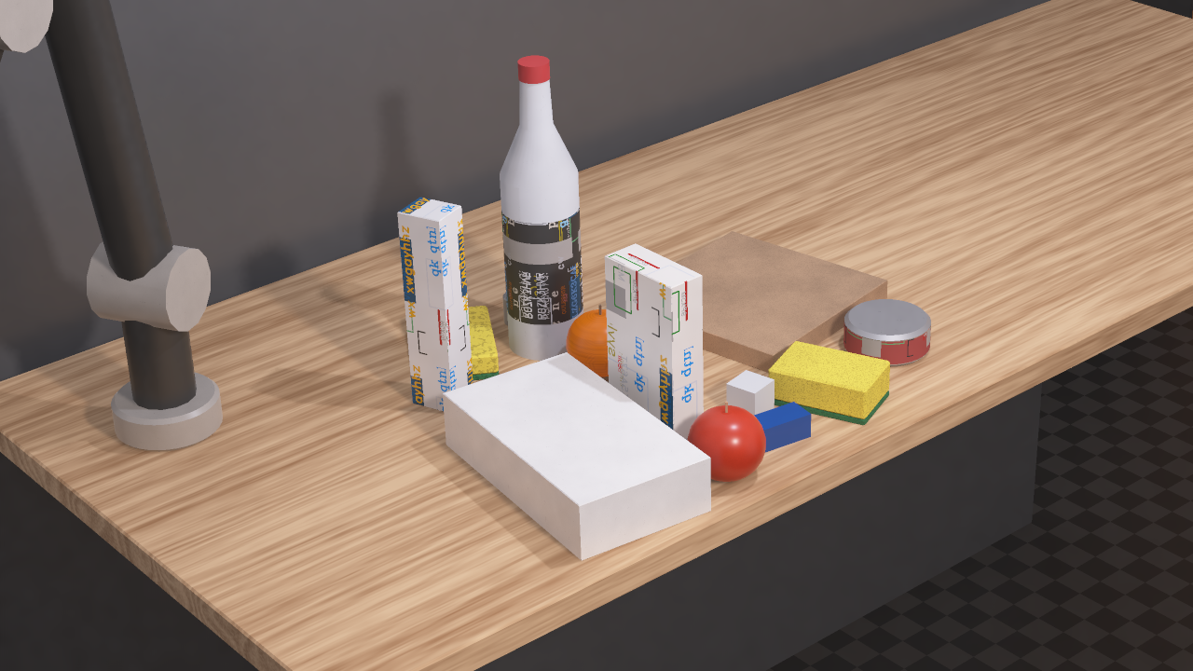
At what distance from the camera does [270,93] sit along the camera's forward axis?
7.584ft

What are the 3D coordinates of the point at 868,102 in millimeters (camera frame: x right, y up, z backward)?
(339, 290, -2746)

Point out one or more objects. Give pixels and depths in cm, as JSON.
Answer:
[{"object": "box", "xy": [435, 299], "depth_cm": 204.1}]

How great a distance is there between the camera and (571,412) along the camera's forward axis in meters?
1.979

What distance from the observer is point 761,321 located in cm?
219.3

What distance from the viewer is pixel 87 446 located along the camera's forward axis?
2.062m

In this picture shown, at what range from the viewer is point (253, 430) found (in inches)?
81.87

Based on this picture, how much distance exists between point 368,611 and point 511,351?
45.4 cm

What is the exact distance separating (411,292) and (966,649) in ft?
4.916

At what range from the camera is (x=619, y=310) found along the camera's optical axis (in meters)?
2.006

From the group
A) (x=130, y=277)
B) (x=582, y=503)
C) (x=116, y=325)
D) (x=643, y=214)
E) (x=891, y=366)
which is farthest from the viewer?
(x=643, y=214)

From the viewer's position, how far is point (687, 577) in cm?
304.0

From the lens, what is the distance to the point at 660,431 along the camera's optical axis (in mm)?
1945

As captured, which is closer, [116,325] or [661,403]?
[661,403]

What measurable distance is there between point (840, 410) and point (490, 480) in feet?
1.105

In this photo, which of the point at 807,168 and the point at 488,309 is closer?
the point at 488,309

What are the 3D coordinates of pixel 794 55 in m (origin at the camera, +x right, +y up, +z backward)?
(0.253, 0.358, -2.811)

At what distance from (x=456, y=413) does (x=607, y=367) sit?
18.5 cm
